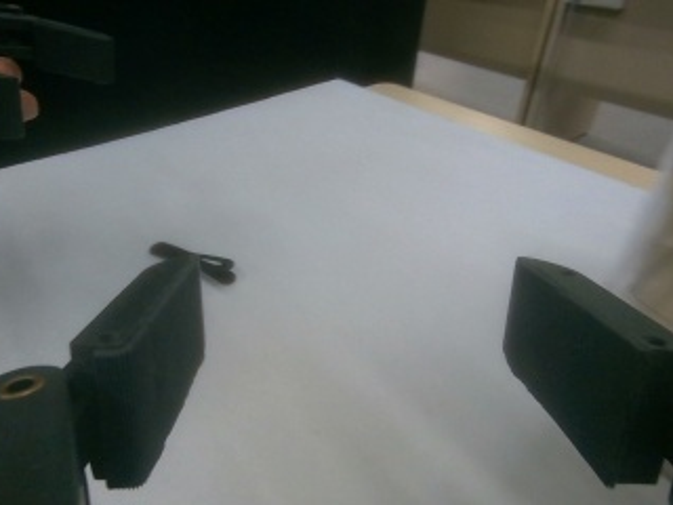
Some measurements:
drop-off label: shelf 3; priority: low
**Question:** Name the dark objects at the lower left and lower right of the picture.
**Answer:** The gripper's jaws

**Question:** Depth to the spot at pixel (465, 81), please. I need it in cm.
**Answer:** around 217.7 centimetres

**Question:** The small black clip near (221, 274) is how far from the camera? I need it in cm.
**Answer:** around 31.0 centimetres

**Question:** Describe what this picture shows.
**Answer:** A small dark clip-like object lies on a white-covered table between the open dark jaws of a gripper, with a blurry pale object at the right edge.

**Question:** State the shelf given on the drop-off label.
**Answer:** Shelf 3

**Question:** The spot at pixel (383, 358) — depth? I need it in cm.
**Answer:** around 26.2 centimetres

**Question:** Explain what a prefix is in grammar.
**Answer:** A prefix is a group of letters added to the start of a word to change its meaning, like "un" in "unhappy".

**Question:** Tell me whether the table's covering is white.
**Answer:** Yes, the table's covering is white.

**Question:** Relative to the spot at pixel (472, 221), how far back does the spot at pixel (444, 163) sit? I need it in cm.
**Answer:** around 8.1 centimetres

